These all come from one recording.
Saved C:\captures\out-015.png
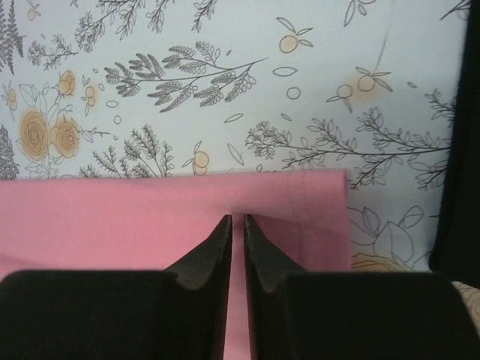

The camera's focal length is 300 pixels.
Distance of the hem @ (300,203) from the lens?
14.1 cm

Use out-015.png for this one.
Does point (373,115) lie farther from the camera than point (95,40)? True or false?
False

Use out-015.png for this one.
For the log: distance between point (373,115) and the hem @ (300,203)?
5.0 cm

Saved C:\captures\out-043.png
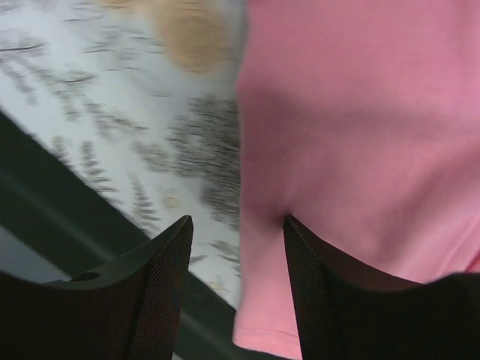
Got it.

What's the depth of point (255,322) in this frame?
20.8 cm

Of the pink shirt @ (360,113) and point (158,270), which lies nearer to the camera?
Point (158,270)

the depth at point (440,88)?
9.7 cm

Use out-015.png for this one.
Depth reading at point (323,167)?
13.4 cm

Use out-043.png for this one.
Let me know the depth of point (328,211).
14.2 cm

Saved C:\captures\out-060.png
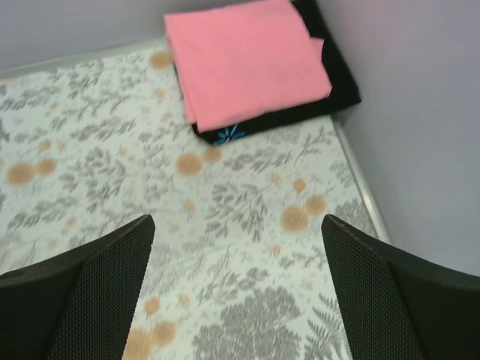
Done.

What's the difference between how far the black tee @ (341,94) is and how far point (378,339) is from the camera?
37.2 cm

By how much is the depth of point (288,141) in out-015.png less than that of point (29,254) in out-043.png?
12.6 cm

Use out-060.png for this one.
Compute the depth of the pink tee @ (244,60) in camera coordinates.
46.2 cm

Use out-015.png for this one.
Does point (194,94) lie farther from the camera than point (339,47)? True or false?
True

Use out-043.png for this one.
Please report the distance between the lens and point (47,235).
23.4 cm

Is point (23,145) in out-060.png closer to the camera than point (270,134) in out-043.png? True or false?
False

